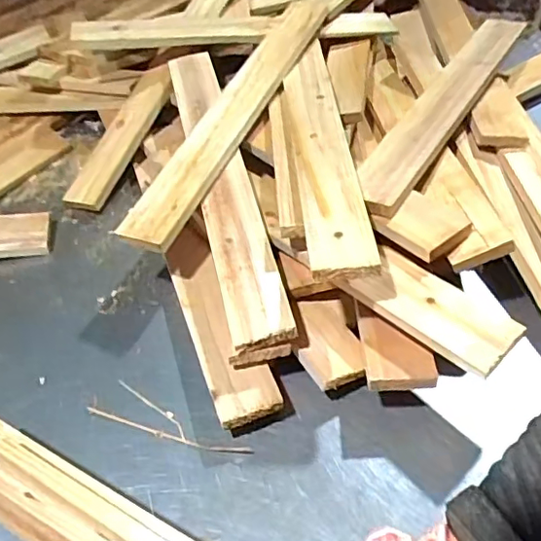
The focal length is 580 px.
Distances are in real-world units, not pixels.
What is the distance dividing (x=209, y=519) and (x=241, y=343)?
14.9cm

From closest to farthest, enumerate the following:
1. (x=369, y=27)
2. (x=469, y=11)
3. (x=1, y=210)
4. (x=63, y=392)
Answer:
(x=63, y=392)
(x=1, y=210)
(x=369, y=27)
(x=469, y=11)

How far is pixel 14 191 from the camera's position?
2.660ft

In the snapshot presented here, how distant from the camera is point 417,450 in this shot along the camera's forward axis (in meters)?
0.51

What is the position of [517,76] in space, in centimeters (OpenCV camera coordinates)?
(36.4, -28.7, 85.4)

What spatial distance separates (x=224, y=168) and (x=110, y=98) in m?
0.33

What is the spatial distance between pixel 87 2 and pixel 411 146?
0.98 metres

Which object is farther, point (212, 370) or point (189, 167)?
point (189, 167)

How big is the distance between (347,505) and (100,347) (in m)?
0.30

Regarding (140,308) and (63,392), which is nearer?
(63,392)

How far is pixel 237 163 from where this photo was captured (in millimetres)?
669

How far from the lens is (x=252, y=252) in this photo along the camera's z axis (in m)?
0.58

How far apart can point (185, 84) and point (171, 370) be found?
15.27 inches

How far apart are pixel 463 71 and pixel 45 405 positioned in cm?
62.7

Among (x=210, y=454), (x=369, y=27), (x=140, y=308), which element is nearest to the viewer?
(x=210, y=454)

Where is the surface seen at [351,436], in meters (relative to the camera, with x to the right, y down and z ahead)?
(0.074, 0.151, 0.525)

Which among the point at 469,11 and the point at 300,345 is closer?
the point at 300,345

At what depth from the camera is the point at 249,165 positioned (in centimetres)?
69.6

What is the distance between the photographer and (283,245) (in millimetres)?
596

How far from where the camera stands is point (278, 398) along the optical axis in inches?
20.26

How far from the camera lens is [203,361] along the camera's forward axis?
54.9 centimetres

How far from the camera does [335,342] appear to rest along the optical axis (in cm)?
55.7

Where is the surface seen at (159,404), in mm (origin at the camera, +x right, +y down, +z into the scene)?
(-108, 130, 562)
